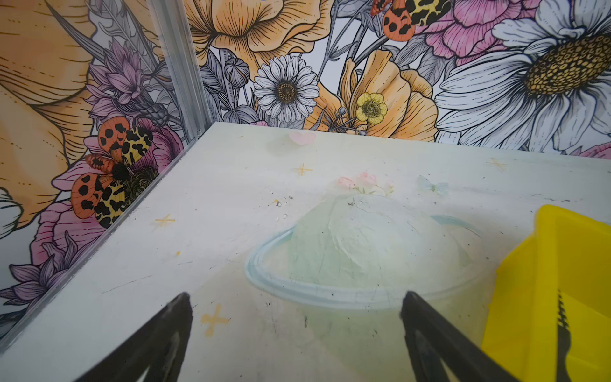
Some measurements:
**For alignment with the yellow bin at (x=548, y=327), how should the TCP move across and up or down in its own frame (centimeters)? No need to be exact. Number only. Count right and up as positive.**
(14, -3)

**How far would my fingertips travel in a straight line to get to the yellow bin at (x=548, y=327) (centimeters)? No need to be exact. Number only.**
14

